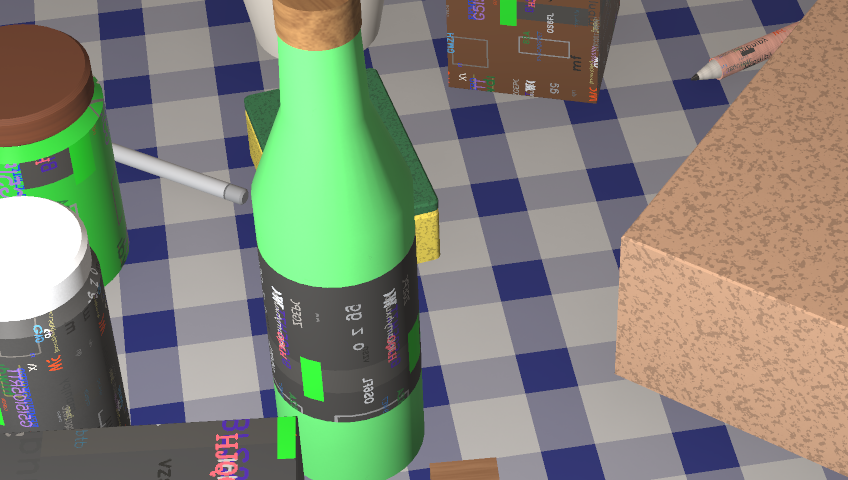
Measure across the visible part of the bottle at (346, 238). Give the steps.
Real size ~ 5.9 cm
Edge pixels: (257, 243), (415, 235)
Size in pixels = sqrt((415 - 257)**2 + (243 - 235)**2) = 158 px
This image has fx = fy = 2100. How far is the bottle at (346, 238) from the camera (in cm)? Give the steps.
Distance = focal length * real size / size in pixels = 2100 * 5.9 / 158 = 78.4 cm
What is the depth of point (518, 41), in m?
0.999
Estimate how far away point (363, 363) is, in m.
0.800
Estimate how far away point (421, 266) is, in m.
0.940
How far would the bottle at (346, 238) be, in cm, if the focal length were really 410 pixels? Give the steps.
Distance = focal length * real size / size in pixels = 410 * 5.9 / 158 = 15.3 cm
